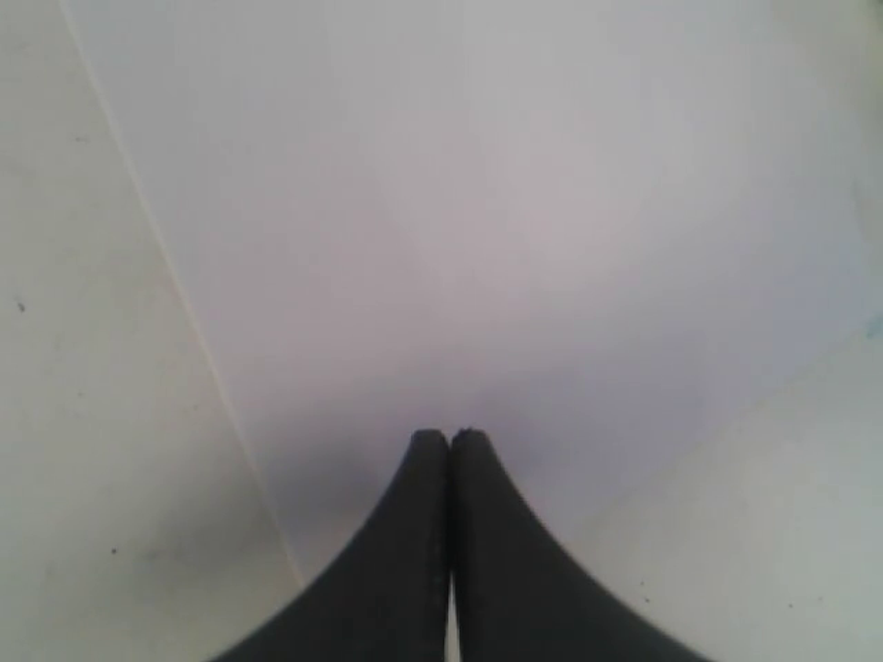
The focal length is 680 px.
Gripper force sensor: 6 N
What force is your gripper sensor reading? 6 N
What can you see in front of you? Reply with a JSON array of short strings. ["gripper fingers", "flat pale sheet", "off-white surface with dark specks"]
Gripper needs to face the white paper seen at [523, 206]. What's the shift across and up/down? Tell me briefly. 1.7 centimetres right and 3.9 centimetres up, then it's aligned.
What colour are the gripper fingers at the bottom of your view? Dark grey or black
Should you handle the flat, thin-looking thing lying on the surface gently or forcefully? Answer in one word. Gently
